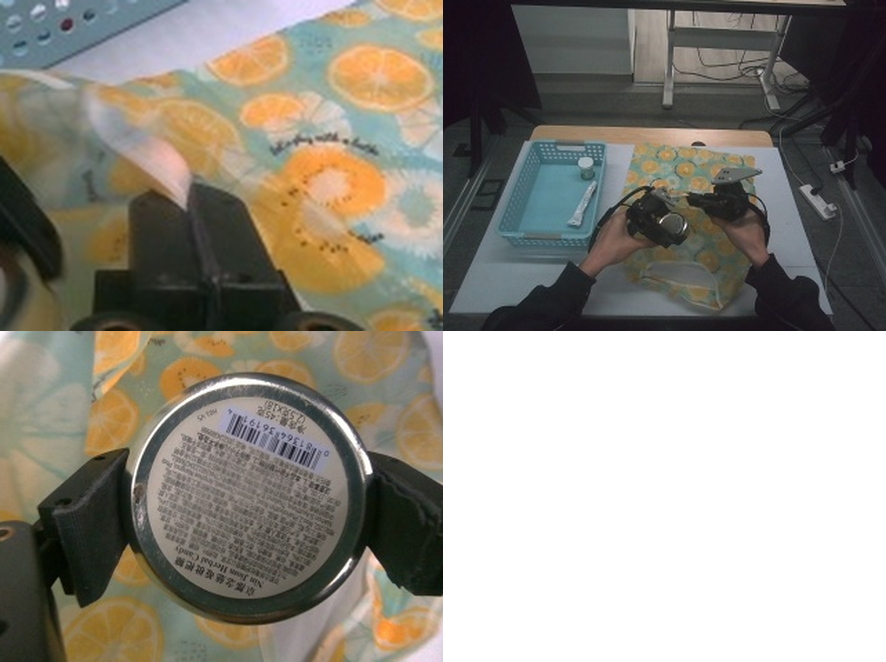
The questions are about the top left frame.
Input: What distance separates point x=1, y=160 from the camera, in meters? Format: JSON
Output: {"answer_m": 0.141}
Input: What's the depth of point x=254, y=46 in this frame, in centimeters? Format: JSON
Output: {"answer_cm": 33.9}
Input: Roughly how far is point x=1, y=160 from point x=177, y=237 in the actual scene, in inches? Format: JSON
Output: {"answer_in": 2.6}
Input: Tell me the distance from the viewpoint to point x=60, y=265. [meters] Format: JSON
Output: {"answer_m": 0.142}
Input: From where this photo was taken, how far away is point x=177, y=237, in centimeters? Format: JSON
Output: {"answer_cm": 9.6}
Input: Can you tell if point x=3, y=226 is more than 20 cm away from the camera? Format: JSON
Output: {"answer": false}
